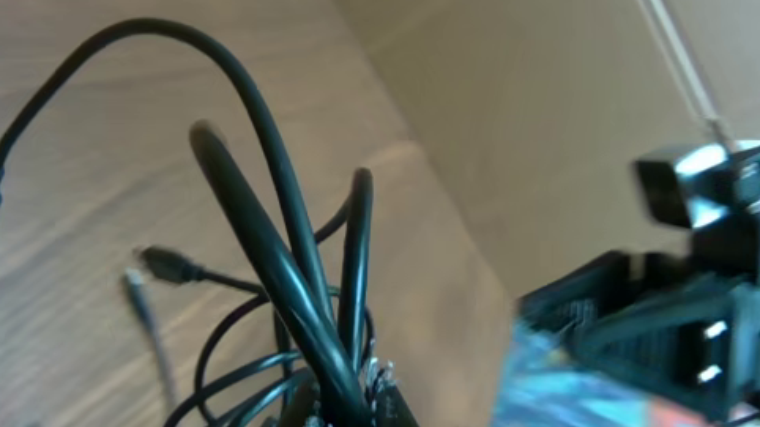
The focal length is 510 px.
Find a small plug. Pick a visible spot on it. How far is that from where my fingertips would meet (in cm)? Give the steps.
Where the fingertips would meet: pixel (354, 404), depth ≈ 9.5 cm
Small plug: pixel (171, 267), depth ≈ 44.5 cm
Ahead = object depth − fingertip depth = 44.5 − 9.5 = 35.0 cm
Right of the fingertips ≈ -16.3 cm
Down from the fingertips ≈ 0.5 cm
Straight-line distance = √(ahead² + right² + down²) = √(35.0² + (-16.3)² + 0.5²) = 38.6 cm
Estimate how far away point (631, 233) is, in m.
0.901
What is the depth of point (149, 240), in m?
0.439
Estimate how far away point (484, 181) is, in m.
0.969
